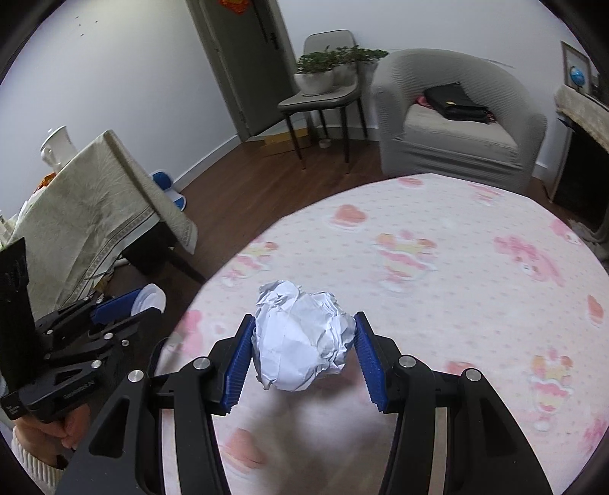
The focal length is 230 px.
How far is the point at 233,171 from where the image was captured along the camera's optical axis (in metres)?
1.64

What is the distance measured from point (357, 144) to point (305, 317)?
5.291 feet

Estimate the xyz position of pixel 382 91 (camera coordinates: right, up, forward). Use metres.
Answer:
(0.273, 0.576, 0.633)

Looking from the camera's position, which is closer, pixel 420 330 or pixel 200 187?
pixel 420 330

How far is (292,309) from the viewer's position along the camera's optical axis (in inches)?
4.01

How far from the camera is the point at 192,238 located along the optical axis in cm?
60.1

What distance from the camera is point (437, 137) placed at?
674 mm

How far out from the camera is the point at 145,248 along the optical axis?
1.05 m

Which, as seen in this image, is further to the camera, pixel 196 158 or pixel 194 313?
pixel 196 158

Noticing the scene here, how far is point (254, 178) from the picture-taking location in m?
1.48

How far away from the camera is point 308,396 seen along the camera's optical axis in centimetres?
12.6

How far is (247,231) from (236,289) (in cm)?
95.0

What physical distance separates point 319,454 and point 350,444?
0.02 metres

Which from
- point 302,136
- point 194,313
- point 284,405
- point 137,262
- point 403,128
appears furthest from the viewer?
point 302,136

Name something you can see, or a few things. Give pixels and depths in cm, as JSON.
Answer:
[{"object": "crumpled paper ball", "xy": [300, 338], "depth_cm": 9.2}, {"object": "round table", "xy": [456, 266], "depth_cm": 15.5}]

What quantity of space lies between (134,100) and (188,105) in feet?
1.68

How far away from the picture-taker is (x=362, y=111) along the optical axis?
4.000ft

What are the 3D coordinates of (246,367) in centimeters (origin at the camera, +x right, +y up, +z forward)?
(-2.6, -4.9, 9.4)
